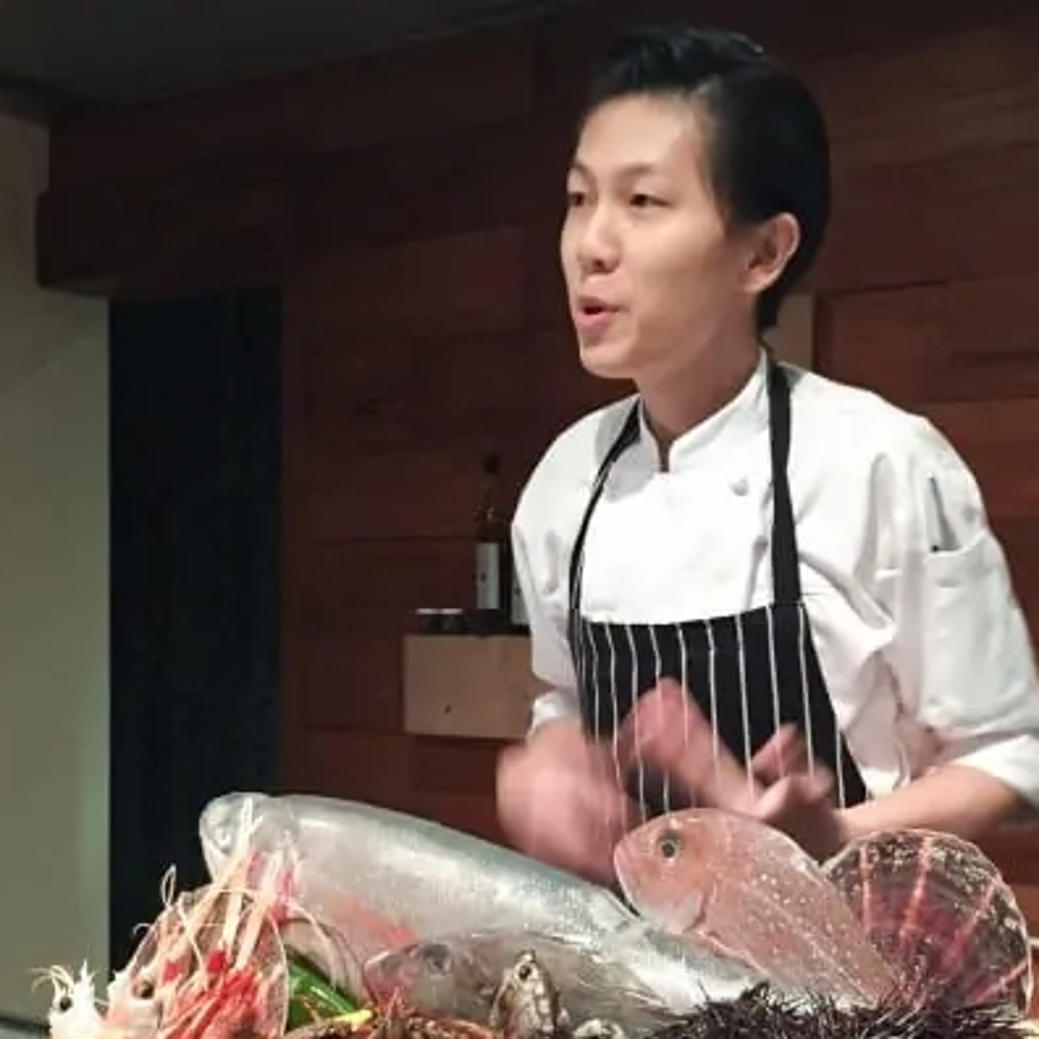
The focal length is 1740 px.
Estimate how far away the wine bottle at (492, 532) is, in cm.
240.6
